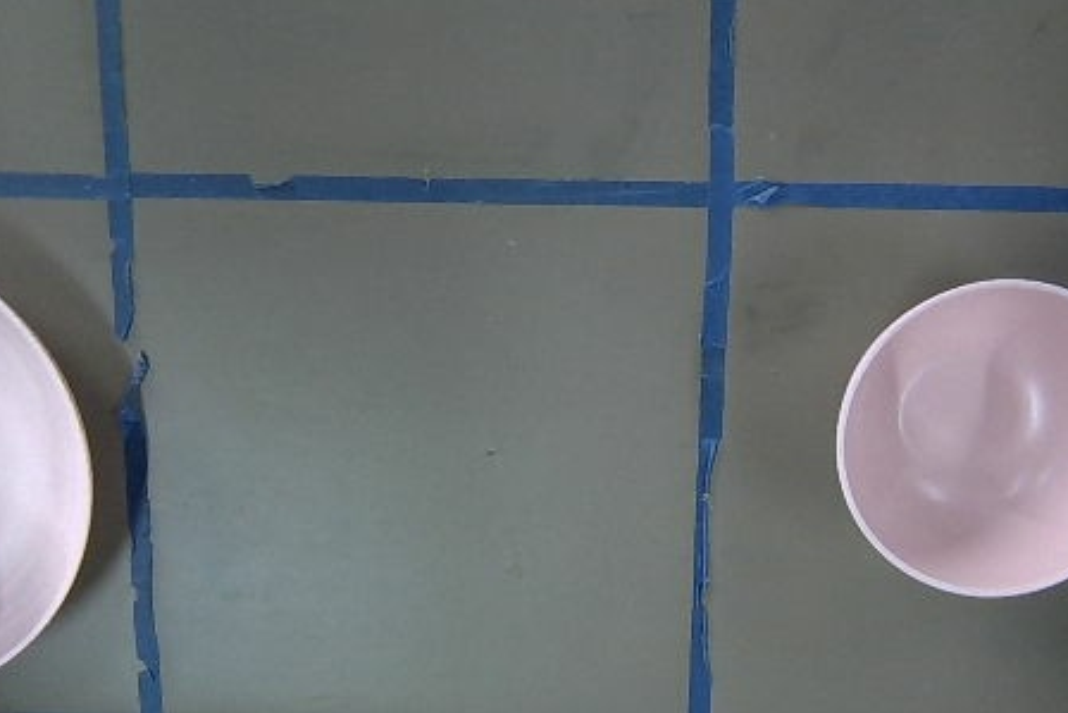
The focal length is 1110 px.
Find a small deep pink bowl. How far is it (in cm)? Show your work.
Pixel: (1000, 420)
Endpoints: (1000, 280), (1000, 594)
Apparent size = 594 - 280 = 314 px
Real size ≈ 12.1 cm
Distance = focal length * real size / apparent size = 1110 * 12.1 / 314 = 42.8 cm
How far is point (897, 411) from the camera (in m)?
0.454
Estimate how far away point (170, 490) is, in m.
0.467
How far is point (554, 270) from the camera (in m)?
0.448
